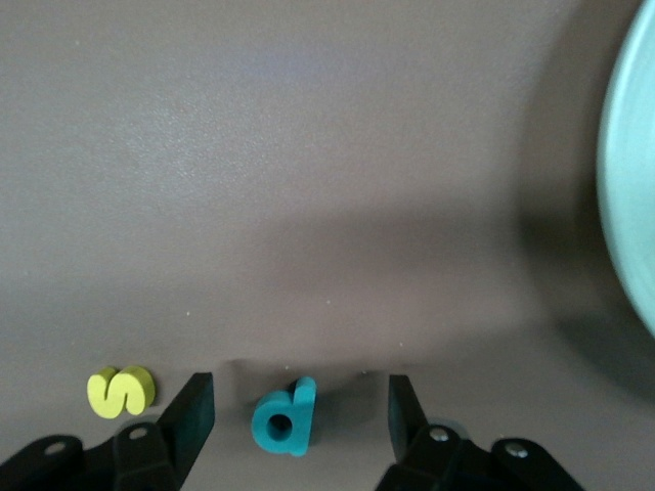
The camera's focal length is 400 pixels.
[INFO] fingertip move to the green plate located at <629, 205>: Right: 0.11 metres, up: 0.08 metres, back: 0.03 metres.
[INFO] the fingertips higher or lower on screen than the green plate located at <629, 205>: Lower.
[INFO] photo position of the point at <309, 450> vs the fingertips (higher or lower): Lower.
